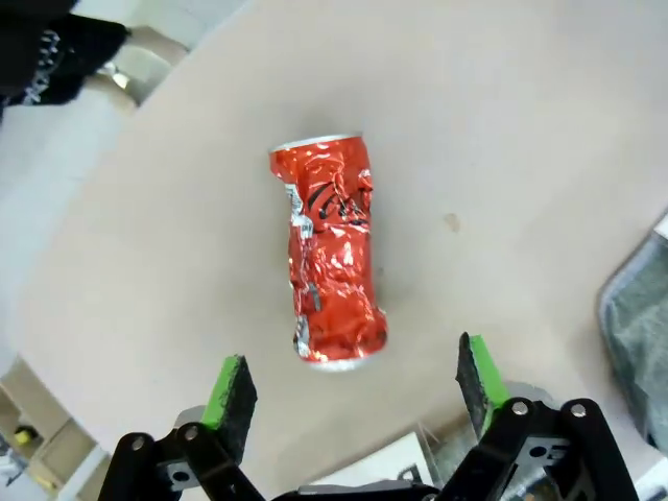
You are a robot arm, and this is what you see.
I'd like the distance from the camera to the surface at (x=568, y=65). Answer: 19.6 cm
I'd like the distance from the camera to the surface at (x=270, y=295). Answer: 24.0 cm
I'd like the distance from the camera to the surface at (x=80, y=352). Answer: 26.1 cm
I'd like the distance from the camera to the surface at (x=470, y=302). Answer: 23.7 cm
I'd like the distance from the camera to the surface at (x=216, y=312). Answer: 24.5 cm
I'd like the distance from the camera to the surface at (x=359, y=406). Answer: 25.9 cm
